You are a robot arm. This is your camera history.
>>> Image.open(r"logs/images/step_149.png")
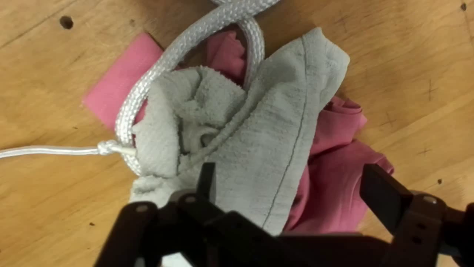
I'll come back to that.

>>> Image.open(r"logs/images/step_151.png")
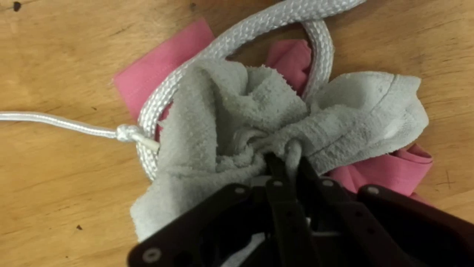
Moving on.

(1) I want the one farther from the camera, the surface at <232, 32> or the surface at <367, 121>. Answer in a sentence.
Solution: Measured from the camera, the farther of the surface at <232, 32> and the surface at <367, 121> is the surface at <232, 32>.
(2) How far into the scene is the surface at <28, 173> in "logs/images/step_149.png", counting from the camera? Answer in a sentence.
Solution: The camera sees the surface at <28, 173> in "logs/images/step_149.png" at a depth of 242 millimetres.
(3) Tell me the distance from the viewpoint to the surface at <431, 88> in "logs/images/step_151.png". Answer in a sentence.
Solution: The distance from the camera to the surface at <431, 88> in "logs/images/step_151.png" is 206 millimetres.
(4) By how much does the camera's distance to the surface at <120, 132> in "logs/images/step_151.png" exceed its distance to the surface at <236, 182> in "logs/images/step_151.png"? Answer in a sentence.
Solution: The distance from the camera to the surface at <120, 132> in "logs/images/step_151.png" minus the distance to the surface at <236, 182> in "logs/images/step_151.png" comes out to 68 millimetres.
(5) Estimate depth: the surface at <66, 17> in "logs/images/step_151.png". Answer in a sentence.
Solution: The distance between the lens and the surface at <66, 17> in "logs/images/step_151.png" is 187 millimetres.
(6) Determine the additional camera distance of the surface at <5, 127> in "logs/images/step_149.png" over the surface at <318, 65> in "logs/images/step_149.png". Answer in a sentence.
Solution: The distance from the camera to the surface at <5, 127> in "logs/images/step_149.png" minus the distance to the surface at <318, 65> in "logs/images/step_149.png" comes out to 32 millimetres.
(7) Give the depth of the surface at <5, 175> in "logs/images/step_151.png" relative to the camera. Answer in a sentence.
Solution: Seen from the camera, the surface at <5, 175> in "logs/images/step_151.png" lies at a depth of 206 millimetres.
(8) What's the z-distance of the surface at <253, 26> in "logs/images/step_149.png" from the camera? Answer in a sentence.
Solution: Looking through the camera, the surface at <253, 26> in "logs/images/step_149.png" is about 204 millimetres away.
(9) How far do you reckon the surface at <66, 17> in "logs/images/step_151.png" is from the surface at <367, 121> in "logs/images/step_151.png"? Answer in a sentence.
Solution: The estimated distance from the surface at <367, 121> in "logs/images/step_151.png" to the surface at <66, 17> in "logs/images/step_151.png" is 206 millimetres.
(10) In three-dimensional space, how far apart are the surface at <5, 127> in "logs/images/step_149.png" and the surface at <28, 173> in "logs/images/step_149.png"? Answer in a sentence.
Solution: The segment joining the surface at <5, 127> in "logs/images/step_149.png" and the surface at <28, 173> in "logs/images/step_149.png" has a length of 44 millimetres.
